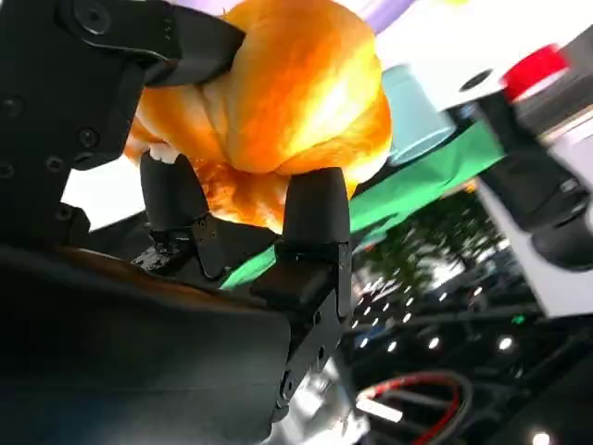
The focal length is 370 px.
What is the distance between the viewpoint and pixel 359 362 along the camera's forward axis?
17.852ft

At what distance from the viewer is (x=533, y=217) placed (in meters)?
1.321

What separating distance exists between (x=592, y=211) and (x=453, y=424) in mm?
3001

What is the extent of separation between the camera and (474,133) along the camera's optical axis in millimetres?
1080

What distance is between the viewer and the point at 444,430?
11.468 feet

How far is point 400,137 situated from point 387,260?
428.3 centimetres

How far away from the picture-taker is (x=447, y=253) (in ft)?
14.246

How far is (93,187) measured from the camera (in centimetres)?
39.5

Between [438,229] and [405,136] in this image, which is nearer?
[405,136]

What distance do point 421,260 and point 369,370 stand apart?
2.028 metres

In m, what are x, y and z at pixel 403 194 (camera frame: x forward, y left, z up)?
(0.975, -0.287, 0.084)

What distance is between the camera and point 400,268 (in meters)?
4.511

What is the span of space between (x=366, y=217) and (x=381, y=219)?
0.111m

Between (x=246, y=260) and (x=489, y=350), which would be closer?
(x=246, y=260)

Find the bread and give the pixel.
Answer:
(288, 103)

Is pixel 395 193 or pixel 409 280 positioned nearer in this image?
pixel 395 193

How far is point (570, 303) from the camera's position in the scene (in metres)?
2.220

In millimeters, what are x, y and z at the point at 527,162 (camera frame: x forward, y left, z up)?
(1399, -898, 245)
